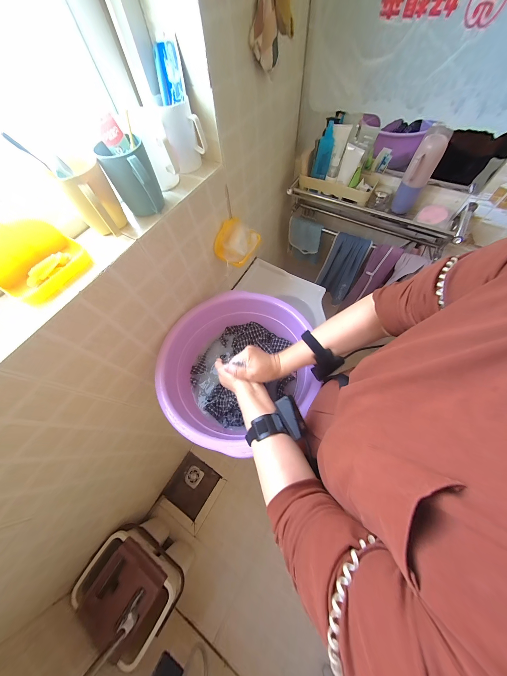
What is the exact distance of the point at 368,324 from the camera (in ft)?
1.29

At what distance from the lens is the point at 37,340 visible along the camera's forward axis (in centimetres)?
34.6

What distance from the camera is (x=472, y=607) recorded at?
4.51 inches

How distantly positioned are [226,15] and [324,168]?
432 mm

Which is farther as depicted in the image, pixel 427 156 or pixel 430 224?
pixel 430 224

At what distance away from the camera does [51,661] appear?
0.64 metres

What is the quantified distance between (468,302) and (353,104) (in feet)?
2.36

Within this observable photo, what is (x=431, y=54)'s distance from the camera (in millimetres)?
480

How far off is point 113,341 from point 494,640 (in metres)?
0.58

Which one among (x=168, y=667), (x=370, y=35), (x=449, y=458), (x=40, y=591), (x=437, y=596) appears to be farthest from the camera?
(x=168, y=667)

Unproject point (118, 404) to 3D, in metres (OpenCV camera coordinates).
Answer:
(-0.356, 0.174, 0.565)

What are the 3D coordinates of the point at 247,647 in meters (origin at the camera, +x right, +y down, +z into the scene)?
(-0.026, 1.344, 0.932)

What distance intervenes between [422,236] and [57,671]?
5.733ft

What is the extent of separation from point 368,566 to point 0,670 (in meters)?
1.11

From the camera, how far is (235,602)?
39.73 inches

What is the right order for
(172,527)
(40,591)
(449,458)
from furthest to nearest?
(172,527), (40,591), (449,458)

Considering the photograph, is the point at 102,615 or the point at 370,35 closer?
the point at 370,35

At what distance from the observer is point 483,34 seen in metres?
0.44

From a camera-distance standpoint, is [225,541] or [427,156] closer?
[427,156]

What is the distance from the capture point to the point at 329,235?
84.9 centimetres

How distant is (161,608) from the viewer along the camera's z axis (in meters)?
0.73

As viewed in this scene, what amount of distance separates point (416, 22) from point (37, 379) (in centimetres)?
105.0

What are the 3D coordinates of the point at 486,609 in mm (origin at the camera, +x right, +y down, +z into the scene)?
(121, 141, 111)
